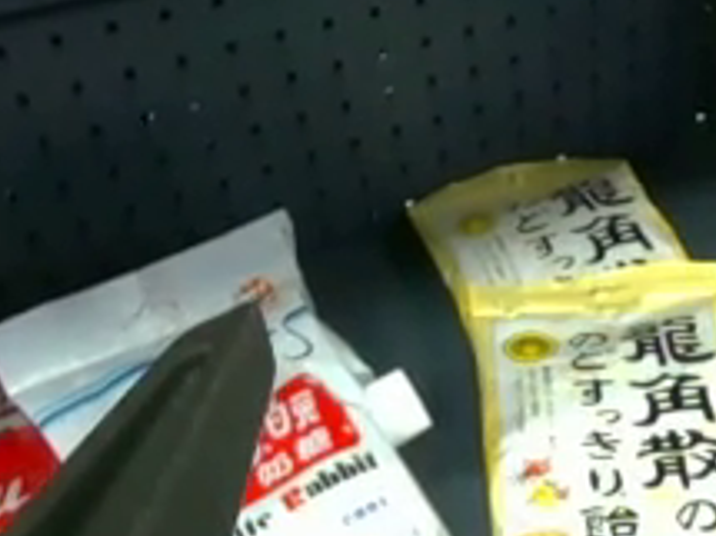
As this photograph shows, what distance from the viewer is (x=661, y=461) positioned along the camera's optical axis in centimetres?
45.9

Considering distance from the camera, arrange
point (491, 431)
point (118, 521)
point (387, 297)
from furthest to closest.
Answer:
point (387, 297)
point (491, 431)
point (118, 521)

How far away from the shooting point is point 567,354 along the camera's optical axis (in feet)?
1.70

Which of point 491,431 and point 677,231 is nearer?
point 491,431

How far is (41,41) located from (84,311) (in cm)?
12.3

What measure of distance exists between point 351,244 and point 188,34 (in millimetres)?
145

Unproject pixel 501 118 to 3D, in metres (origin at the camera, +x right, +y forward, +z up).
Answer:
(0.083, 0.635, 0.085)

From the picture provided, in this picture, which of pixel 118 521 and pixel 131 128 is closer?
pixel 118 521

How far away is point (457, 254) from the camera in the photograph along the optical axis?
0.60 meters

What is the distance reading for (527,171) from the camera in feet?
2.12

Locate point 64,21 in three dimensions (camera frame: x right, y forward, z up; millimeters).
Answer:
(-125, 549, 108)

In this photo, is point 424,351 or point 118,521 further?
point 424,351

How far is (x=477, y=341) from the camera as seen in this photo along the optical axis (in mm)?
545

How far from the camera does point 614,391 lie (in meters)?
0.49

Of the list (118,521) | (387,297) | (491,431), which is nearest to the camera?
(118,521)

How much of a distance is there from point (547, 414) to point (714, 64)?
0.28 metres

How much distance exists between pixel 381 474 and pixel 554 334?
12.0 centimetres

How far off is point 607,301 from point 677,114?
173 millimetres

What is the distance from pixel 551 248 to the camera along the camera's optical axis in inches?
23.06

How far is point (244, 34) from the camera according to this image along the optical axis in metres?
0.57

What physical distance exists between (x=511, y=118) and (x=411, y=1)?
94 millimetres

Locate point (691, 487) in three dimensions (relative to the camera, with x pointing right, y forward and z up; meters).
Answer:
(0.141, 0.445, -0.094)

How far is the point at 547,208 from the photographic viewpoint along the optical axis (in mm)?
611
